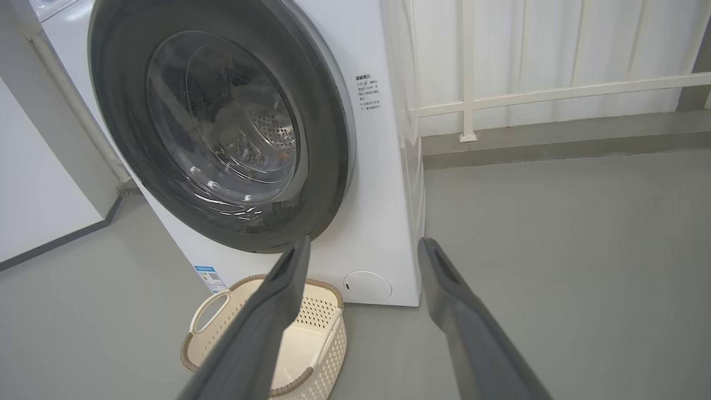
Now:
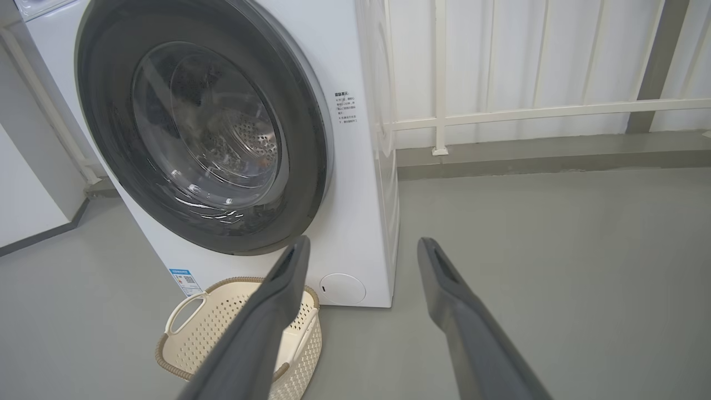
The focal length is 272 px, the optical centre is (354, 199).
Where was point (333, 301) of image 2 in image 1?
[358, 299]
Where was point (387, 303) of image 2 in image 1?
[415, 302]
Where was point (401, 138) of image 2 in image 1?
[426, 124]
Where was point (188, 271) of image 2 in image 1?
[212, 268]
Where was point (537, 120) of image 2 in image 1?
[575, 100]
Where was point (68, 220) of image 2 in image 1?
[102, 217]
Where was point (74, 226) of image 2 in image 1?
[108, 224]
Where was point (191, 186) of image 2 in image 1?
[210, 183]
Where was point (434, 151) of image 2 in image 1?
[462, 137]
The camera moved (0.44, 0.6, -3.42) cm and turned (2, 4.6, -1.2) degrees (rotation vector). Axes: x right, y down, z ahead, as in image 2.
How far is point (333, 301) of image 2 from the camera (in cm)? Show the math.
In image 1: (358, 299)
Lens distortion: small
Corrected for the turn = (358, 299) rotated by (-2, -4.6, 1.2) degrees = (334, 310)
Parallax in y = 310 - 301 = 9 px, too small to triangulate
Depth ≈ 62.9 cm
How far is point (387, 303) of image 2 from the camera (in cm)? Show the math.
In image 1: (415, 302)
Lens distortion: small
Corrected for the turn = (415, 302) rotated by (-2, -4.6, 1.2) degrees = (391, 312)
Parallax in y = 312 - 303 = 9 px, too small to triangulate
Depth ≈ 60.1 cm
